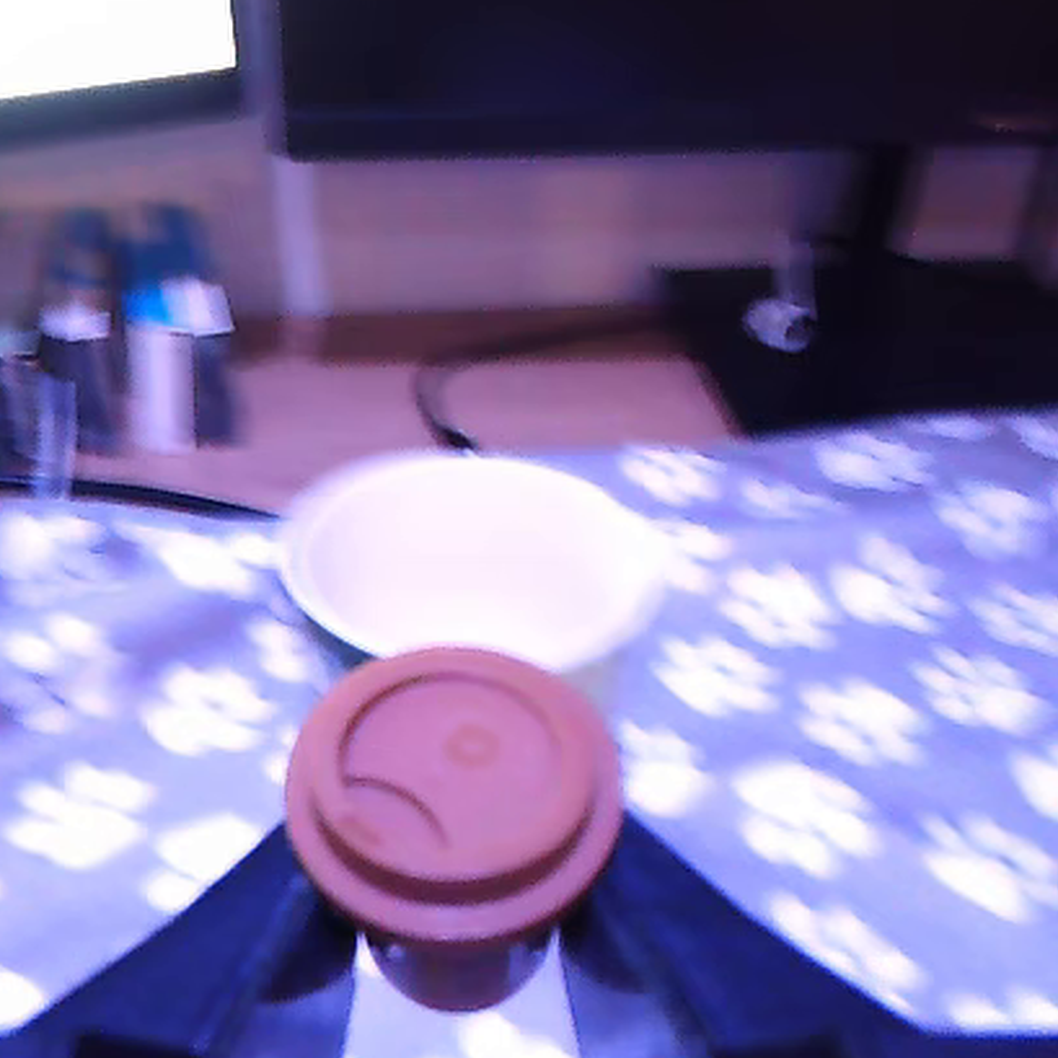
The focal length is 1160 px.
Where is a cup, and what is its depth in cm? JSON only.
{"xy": [466, 554], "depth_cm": 30.4}
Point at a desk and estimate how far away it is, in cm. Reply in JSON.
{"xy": [911, 774], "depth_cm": 31.1}
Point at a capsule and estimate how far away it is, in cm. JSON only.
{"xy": [451, 808], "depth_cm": 10.0}
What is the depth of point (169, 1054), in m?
0.068
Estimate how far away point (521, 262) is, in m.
0.576
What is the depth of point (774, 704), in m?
0.335
